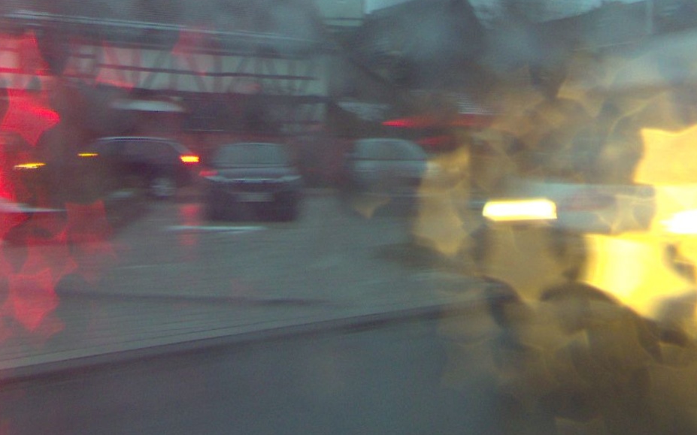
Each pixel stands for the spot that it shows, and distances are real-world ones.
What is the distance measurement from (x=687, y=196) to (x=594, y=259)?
0.82 m

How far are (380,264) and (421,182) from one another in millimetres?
6266

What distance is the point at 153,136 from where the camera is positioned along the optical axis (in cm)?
1950

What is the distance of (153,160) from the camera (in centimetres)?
1941

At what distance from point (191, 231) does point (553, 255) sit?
18.0ft

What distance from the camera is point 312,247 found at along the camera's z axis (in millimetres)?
9496

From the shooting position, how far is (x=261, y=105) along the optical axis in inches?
1058

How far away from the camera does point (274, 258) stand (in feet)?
28.6

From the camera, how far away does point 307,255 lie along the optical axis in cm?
884

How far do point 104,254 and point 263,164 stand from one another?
507 cm

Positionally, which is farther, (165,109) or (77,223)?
(165,109)

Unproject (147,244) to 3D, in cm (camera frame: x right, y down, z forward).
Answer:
(-246, 34, 894)

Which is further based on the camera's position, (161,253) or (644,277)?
(161,253)

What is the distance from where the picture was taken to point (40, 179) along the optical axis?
10209 mm

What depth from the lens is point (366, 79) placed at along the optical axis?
35.3 m

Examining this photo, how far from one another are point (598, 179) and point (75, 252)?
5592 millimetres

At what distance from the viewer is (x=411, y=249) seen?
961 centimetres

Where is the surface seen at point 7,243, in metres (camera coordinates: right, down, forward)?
(-4.17, 0.34, 8.62)

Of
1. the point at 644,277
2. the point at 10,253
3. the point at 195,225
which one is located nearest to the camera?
the point at 644,277

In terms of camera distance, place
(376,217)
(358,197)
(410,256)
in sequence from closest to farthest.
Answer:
(410,256), (376,217), (358,197)

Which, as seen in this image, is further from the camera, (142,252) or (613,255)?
(142,252)

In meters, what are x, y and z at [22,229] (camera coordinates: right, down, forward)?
(-4.24, 0.19, 9.19)

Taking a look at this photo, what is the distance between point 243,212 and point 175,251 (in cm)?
447
